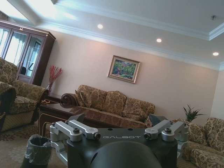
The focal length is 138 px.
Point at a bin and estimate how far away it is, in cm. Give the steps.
Position in the image: (37, 150)
Opposite edges: (26, 150), (50, 157)
Size in the image = sqrt((50 - 26)**2 + (157 - 150)**2) = 25 px
Real size ~ 21.6 cm
Depth = focal length * real size / size in the image = 138 * 21.6 / 25 = 119.2 cm
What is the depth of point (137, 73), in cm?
388.9
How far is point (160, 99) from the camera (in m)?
3.792
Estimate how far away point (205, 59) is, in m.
3.852
